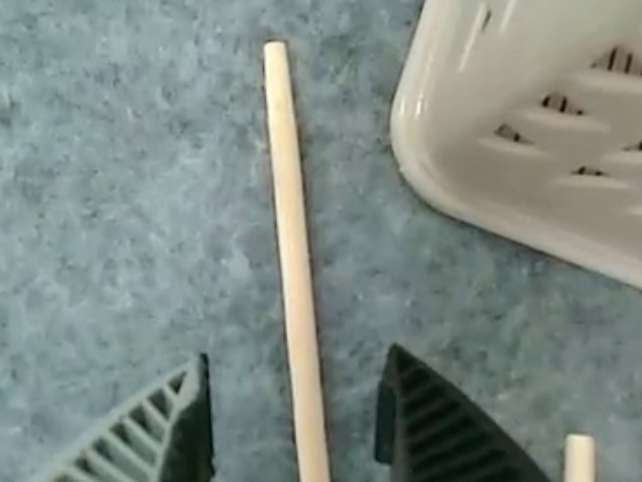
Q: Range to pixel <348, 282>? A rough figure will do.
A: The depth of pixel <348, 282> is 16 cm.
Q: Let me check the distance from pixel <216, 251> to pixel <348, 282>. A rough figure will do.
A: Between pixel <216, 251> and pixel <348, 282>, the distance is 3 cm.
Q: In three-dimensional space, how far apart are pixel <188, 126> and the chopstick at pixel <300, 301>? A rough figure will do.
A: Measured point to point, pixel <188, 126> and the chopstick at pixel <300, 301> are 4 cm apart.
